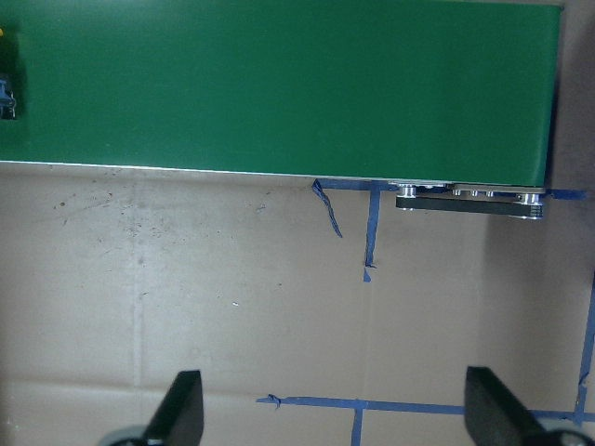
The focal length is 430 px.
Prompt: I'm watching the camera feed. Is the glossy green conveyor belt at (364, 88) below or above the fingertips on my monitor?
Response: above

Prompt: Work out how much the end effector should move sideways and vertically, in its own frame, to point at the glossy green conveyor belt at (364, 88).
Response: 43 millimetres to the right and 148 millimetres up

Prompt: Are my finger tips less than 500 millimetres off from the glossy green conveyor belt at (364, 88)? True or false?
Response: true

